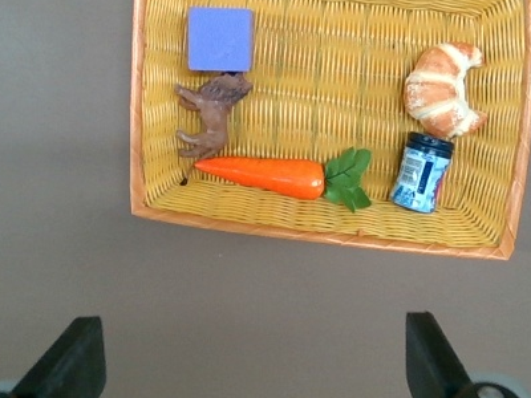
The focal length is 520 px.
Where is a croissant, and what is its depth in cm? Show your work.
Pixel: (434, 93)
Edges: (441, 45), (447, 137)
Size in pixels = sqrt((447 - 441)**2 + (137 - 45)**2) = 92 px
True size ~ 9.5 cm
Depth = focal length * true size / size in pixels = 520 * 9.5 / 92 = 53.7 cm
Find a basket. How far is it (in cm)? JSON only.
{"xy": [345, 19], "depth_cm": 55.7}
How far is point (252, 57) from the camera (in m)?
0.564
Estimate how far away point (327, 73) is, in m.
0.563
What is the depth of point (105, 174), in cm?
58.8
